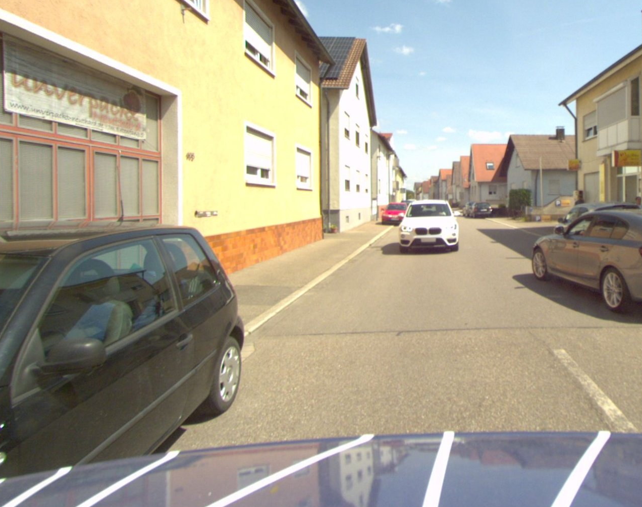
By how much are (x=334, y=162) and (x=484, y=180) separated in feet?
123

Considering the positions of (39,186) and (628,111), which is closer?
(39,186)

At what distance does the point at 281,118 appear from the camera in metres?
13.6

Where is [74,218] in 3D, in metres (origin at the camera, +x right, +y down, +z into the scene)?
(-2.88, -0.48, 6.77)

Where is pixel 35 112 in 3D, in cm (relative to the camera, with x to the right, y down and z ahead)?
(-306, -163, 615)

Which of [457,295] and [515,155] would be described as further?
[515,155]

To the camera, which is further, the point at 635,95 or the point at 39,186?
the point at 635,95

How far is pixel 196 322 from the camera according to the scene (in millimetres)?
3544

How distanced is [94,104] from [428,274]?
22.4 feet

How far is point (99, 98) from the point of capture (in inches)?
280

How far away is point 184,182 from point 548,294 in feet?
21.8

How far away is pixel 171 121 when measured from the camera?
28.5 ft

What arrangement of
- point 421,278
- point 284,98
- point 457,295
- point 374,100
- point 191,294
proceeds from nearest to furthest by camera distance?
point 191,294 < point 457,295 < point 421,278 < point 284,98 < point 374,100

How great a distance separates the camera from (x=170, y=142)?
838cm

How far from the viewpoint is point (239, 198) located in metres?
11.0

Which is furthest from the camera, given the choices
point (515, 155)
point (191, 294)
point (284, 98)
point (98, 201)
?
point (515, 155)

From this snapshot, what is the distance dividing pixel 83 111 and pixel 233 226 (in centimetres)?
428

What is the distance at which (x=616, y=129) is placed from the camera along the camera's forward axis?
589 inches

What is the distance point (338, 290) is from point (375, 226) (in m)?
19.0

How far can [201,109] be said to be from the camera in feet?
30.2

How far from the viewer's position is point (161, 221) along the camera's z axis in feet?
28.0

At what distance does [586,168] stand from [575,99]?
3.45 meters

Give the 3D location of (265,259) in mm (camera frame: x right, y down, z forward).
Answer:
(-1197, 99, 12390)
